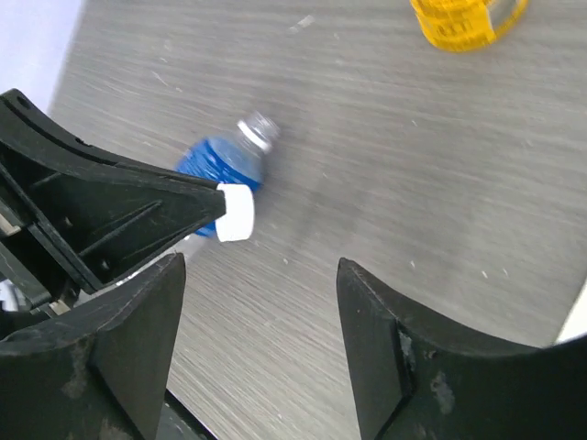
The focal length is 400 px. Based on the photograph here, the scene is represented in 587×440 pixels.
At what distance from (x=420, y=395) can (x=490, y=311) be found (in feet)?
0.698

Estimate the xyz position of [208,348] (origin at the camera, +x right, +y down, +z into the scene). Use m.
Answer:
(-0.080, 0.121, 0.366)

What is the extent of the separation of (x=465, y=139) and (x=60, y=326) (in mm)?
269

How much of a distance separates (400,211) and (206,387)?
23.5 centimetres

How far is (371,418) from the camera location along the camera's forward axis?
0.100 meters

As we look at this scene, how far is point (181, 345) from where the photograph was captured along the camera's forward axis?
384mm

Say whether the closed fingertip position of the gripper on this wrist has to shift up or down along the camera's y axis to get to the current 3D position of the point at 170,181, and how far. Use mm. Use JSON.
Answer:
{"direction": "up", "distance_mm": 37}

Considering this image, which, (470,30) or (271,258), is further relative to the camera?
(271,258)

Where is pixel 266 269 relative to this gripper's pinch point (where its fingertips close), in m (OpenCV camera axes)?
(-0.011, 0.026, 0.196)

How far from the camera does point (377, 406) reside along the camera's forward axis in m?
0.095

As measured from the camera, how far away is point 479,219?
26.6cm

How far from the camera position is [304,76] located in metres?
0.353

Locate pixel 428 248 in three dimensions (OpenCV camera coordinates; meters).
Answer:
(0.092, 0.020, 0.279)

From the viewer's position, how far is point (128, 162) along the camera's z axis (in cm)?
20.6

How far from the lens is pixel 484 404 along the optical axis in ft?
0.183

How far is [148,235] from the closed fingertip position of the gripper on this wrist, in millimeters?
86

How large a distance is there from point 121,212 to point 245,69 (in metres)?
0.247

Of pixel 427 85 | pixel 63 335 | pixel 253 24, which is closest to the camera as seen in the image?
pixel 63 335

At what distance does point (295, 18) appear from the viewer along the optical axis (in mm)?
367

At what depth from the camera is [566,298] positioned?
23.7cm

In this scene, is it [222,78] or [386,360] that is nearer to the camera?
[386,360]

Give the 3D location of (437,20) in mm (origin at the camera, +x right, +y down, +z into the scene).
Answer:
(89, -123, 250)

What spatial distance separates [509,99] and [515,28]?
4.8 cm

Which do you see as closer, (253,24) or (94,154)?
(94,154)

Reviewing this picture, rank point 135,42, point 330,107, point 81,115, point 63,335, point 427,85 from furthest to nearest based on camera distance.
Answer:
point 81,115
point 135,42
point 330,107
point 427,85
point 63,335

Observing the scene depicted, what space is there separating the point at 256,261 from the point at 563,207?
0.739 feet

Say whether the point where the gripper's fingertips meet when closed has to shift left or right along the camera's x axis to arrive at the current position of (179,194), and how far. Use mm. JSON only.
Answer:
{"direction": "left", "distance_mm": 46}
